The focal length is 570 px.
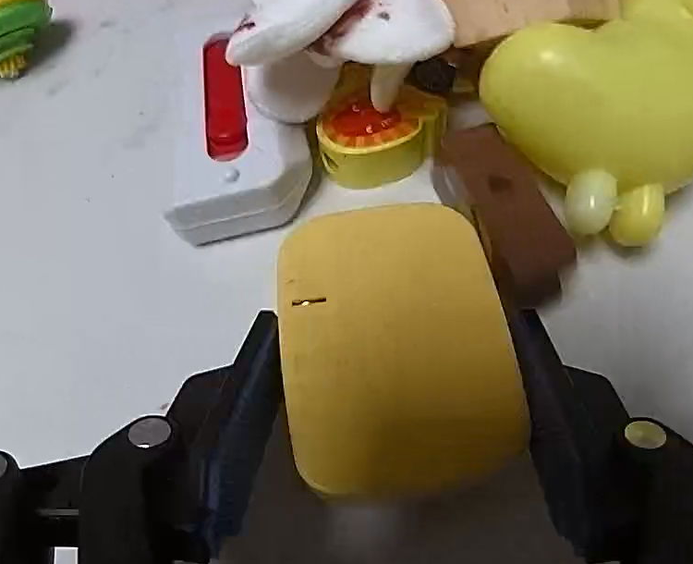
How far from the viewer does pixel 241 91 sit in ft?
0.481

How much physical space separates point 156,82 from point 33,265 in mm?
75

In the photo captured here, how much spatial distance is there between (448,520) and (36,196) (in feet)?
0.486

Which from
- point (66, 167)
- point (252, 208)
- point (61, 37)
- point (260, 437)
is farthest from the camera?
point (61, 37)

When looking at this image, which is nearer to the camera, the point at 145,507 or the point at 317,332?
the point at 145,507

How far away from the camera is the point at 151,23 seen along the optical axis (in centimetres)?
19.3

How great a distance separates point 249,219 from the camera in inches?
5.60

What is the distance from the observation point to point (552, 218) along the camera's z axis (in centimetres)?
11.8

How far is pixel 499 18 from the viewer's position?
0.370 feet

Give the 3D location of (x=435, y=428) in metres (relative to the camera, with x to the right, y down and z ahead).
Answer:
(0.015, 0.025, 0.095)

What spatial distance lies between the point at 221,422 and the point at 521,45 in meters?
0.094

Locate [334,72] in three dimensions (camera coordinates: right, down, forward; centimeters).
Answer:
(-0.4, -5.0, 13.1)

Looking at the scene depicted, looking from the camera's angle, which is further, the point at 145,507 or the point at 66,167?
the point at 66,167

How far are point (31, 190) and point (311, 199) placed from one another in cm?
9.3

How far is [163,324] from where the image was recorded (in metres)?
0.138

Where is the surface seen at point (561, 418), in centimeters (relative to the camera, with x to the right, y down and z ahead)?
(3.3, 2.2, 8.3)

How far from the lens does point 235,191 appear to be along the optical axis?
13.4 centimetres

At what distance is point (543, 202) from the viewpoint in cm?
12.0

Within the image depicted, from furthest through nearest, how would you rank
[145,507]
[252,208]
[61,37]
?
[61,37] → [252,208] → [145,507]

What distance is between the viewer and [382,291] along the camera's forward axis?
0.108 m

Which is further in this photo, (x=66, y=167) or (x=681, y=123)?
(x=66, y=167)

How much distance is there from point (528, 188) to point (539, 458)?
6.2cm
